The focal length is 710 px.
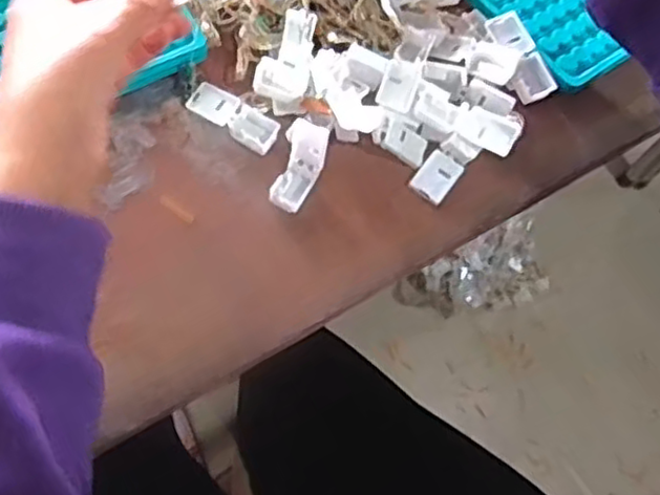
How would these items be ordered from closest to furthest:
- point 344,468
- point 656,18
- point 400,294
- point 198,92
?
point 656,18
point 198,92
point 344,468
point 400,294

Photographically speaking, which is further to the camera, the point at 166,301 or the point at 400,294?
the point at 400,294

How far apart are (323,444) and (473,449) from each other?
120 mm

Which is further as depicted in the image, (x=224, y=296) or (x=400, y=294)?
(x=400, y=294)

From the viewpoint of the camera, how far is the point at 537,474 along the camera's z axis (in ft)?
3.695

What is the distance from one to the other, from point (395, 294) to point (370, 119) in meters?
0.778

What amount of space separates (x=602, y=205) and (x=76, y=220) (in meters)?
0.972

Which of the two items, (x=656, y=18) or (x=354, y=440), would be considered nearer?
(x=656, y=18)

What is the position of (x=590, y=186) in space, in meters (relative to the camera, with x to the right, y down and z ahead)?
(0.369, -0.095, 1.108)

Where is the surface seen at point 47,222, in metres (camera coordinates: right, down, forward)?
(-0.112, -0.009, 0.266)

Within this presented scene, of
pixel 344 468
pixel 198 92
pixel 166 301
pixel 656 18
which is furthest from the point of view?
pixel 344 468

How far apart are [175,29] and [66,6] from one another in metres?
0.053

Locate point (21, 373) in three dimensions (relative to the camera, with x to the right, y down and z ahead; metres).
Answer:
(-0.112, 0.046, 0.246)

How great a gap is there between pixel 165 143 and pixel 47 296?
0.509ft

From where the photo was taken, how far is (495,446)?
1.131 meters

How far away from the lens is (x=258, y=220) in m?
0.387

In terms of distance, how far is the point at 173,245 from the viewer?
0.374 m

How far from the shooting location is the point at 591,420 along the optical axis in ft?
3.936

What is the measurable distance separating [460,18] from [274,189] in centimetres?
16.6

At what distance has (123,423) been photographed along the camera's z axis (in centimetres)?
33.8

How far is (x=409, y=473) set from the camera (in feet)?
2.006

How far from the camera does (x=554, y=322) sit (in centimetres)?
119.9

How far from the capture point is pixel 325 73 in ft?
1.325
